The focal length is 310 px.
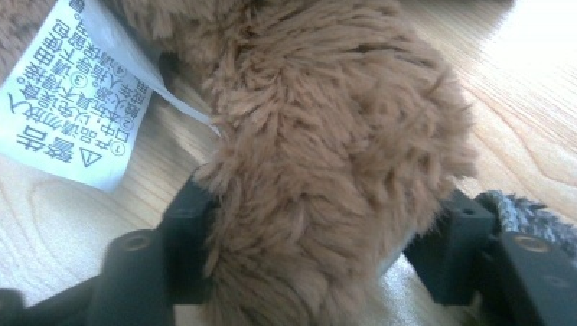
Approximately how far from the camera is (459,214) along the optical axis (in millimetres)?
69

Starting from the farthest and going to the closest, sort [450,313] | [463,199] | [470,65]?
[470,65], [450,313], [463,199]

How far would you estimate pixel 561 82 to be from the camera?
0.13 metres

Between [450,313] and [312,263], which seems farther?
[450,313]

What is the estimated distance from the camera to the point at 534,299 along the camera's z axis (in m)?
0.05

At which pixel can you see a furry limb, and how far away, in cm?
[323,170], 6.8 cm

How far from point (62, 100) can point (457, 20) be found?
0.15 metres

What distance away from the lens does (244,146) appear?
7.3cm

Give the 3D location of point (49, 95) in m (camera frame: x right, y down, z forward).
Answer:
(-0.065, -0.018, 0.084)

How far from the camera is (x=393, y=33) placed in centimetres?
7.4

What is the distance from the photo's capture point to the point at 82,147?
0.305 feet

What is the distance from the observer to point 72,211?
0.354 ft

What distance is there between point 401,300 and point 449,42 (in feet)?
0.35

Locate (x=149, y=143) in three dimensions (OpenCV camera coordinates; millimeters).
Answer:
(-52, -7, 116)

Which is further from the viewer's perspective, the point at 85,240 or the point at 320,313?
the point at 85,240

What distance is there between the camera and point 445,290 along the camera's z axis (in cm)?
7.3

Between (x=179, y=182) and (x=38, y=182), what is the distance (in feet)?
0.17

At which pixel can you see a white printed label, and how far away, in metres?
[78, 108], 0.091 metres
